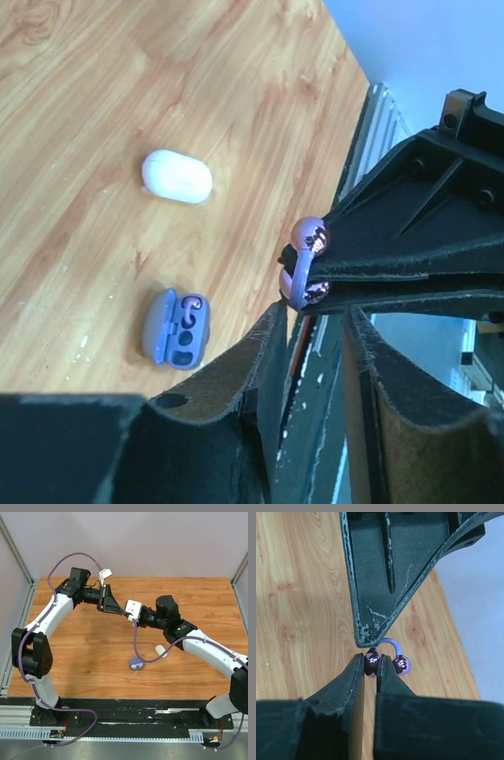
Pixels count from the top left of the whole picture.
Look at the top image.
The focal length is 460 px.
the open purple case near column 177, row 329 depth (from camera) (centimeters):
38.7
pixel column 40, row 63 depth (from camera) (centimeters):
35.1
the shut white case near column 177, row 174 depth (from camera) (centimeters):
39.7
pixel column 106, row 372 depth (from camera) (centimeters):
35.8
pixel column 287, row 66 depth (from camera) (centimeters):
58.1
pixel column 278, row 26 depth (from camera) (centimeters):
57.8
